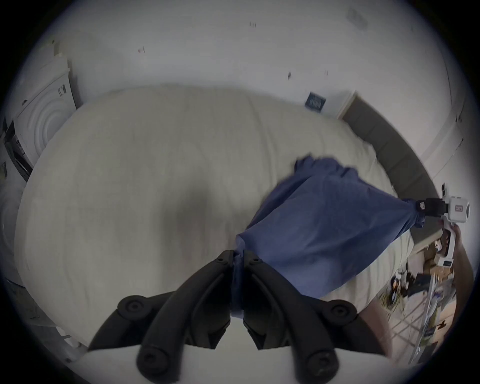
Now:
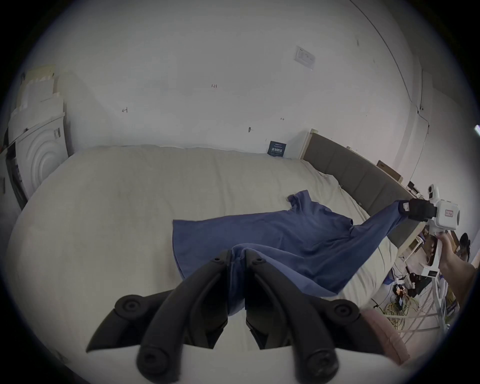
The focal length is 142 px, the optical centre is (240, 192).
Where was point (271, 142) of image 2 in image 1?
[311, 94]
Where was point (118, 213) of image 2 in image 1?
[133, 162]
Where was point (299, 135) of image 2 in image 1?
[341, 93]
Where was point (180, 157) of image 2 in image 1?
[209, 96]
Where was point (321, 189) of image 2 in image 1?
[361, 158]
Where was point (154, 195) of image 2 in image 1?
[180, 137]
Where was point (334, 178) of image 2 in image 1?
[373, 148]
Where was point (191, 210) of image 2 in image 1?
[229, 158]
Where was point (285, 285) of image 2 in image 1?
on the gripper
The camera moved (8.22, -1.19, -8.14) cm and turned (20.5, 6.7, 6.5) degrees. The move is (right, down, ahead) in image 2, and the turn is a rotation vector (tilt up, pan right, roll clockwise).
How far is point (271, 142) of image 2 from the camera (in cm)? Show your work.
In image 1: (311, 94)
Lens distortion: too large to triangulate
Estimated depth: about 118.7 cm
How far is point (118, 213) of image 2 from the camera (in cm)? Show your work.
In image 1: (133, 162)
Lens distortion: too large to triangulate
Estimated depth: about 33.1 cm
